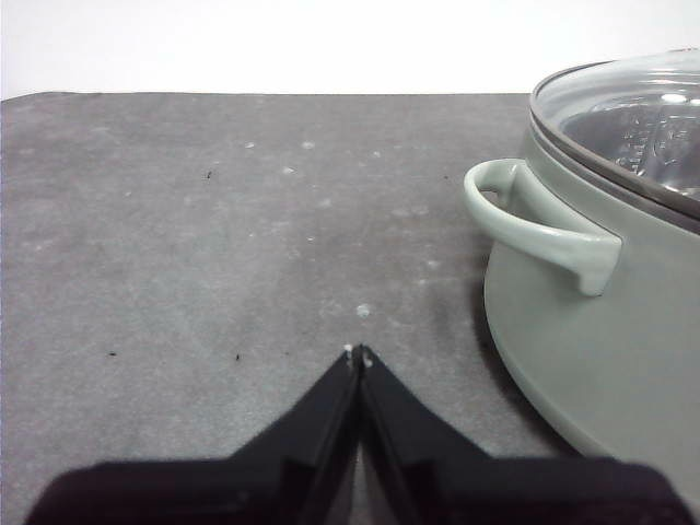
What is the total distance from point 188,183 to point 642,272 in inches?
16.43

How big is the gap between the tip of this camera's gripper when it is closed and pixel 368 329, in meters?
0.183

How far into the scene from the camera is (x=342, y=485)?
100 mm

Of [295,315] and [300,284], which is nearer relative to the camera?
[295,315]

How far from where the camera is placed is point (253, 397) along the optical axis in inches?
10.64

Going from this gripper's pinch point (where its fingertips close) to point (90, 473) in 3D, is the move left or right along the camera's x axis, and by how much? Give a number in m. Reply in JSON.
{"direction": "left", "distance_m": 0.030}

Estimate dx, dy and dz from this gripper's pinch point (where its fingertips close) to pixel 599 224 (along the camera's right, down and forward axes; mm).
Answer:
(87, -41, 47)

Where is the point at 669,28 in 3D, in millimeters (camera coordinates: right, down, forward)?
(439, -330, 699)

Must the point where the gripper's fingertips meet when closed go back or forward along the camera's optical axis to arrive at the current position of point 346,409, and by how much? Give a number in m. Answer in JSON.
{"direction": "back", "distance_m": 0.034}

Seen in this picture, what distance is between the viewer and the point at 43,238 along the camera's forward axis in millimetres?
400

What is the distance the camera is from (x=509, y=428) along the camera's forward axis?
0.254 meters

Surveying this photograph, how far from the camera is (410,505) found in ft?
0.221

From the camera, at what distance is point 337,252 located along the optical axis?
1.270 ft

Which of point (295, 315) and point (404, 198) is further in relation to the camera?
point (404, 198)

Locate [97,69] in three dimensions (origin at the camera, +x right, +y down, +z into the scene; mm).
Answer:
(-374, -279, 717)

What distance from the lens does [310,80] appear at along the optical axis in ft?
2.389

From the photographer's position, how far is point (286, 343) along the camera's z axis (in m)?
0.304

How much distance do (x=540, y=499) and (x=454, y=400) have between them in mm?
225

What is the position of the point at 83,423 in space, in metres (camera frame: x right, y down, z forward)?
(-0.141, 0.083, 0.256)

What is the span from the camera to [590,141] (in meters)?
0.287

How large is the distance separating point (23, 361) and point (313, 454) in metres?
0.286

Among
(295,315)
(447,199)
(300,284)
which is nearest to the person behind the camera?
(295,315)

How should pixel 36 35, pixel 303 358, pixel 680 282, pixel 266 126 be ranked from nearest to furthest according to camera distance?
pixel 680 282, pixel 303 358, pixel 266 126, pixel 36 35

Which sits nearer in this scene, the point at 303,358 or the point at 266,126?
the point at 303,358

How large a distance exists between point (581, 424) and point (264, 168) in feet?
1.297

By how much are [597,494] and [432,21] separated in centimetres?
73.5

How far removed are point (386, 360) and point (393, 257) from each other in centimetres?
10.8
